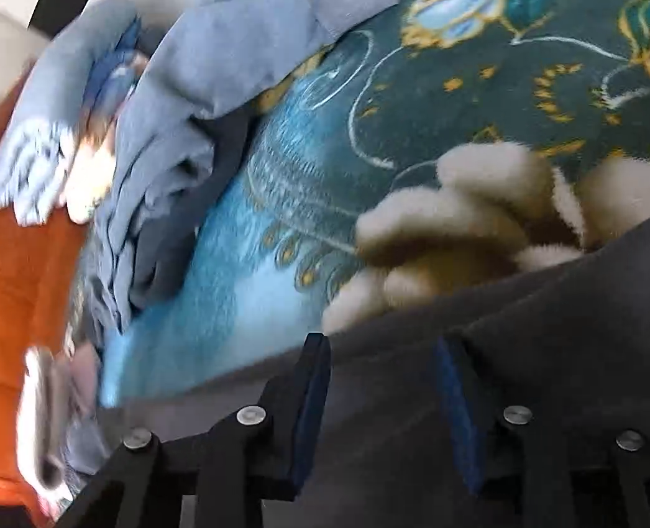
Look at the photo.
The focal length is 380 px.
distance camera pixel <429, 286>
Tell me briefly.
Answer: I'd say 12.9 centimeters.
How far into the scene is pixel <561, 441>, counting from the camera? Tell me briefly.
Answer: Somewhere near 5.8 centimeters.
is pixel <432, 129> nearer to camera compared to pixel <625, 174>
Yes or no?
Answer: No.
